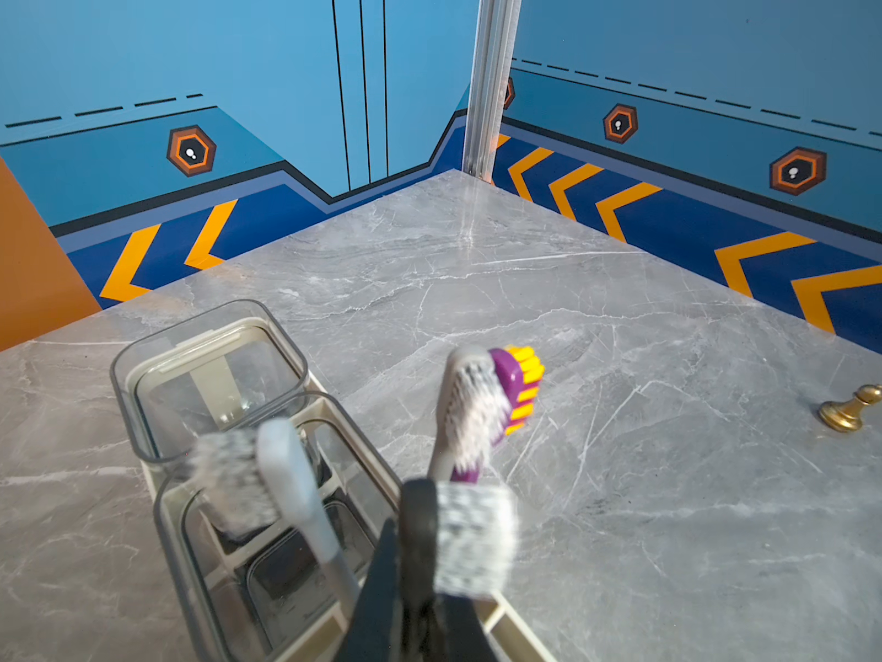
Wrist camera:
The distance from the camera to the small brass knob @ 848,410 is 29 cm.
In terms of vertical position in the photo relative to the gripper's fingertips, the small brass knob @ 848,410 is further up.
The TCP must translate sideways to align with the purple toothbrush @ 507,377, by 2 cm right.
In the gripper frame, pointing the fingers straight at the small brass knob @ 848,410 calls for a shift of 34 cm right and 10 cm down.
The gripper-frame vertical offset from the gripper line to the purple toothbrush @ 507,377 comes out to 4 cm up.
